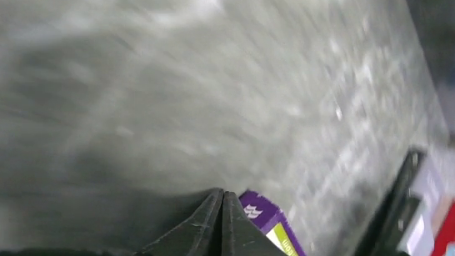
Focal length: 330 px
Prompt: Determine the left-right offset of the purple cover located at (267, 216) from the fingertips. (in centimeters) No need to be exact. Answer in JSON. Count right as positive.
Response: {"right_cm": 2}

